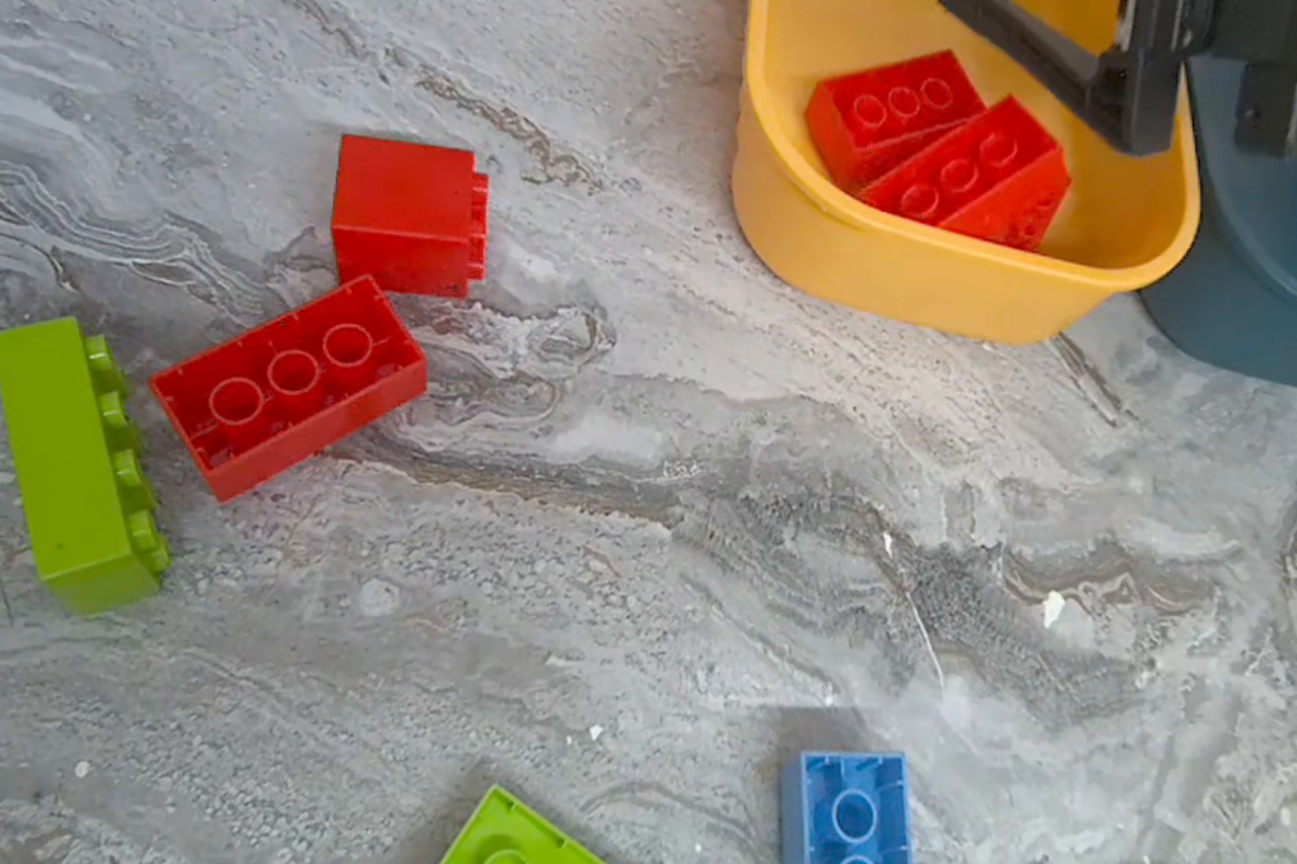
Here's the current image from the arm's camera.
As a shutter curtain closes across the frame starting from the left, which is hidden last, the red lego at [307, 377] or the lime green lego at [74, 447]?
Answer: the red lego
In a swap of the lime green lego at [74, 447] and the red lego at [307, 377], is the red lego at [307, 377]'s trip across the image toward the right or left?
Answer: left
